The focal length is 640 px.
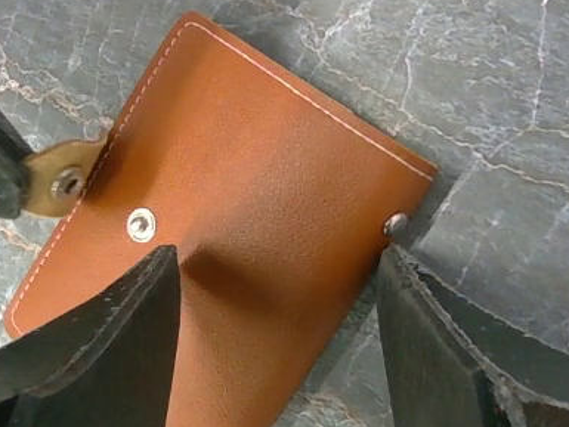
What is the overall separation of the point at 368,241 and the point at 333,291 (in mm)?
15

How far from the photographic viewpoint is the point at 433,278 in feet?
0.396

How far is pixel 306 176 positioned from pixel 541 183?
53 millimetres

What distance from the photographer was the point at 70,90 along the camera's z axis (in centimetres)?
20.0

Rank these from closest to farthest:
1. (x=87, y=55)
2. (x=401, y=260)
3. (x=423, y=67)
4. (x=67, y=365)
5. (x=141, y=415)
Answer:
(x=67, y=365), (x=141, y=415), (x=401, y=260), (x=423, y=67), (x=87, y=55)

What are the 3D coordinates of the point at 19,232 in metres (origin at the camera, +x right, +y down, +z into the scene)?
(-0.085, 0.006, 0.205)

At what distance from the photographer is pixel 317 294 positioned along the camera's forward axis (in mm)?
153

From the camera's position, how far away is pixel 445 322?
0.097 meters

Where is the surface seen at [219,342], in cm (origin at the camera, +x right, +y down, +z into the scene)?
(-1.6, 3.1, 15.9)

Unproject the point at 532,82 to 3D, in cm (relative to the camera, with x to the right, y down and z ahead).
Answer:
(5.6, -3.0, 14.3)

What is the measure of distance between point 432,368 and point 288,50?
0.102 meters

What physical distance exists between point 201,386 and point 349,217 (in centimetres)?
5.6

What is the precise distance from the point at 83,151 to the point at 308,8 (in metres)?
0.069

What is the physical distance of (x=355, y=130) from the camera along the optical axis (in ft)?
0.497

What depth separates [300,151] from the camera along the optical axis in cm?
15.4

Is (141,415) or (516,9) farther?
(516,9)

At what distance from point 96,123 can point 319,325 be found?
0.095 metres

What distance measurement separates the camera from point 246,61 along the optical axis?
0.161 meters

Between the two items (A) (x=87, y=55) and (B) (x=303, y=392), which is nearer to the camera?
(B) (x=303, y=392)

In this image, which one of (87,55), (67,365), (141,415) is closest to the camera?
(67,365)

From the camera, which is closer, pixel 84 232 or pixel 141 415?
pixel 141 415

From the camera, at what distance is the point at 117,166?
0.170 m

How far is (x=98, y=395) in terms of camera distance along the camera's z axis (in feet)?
0.276
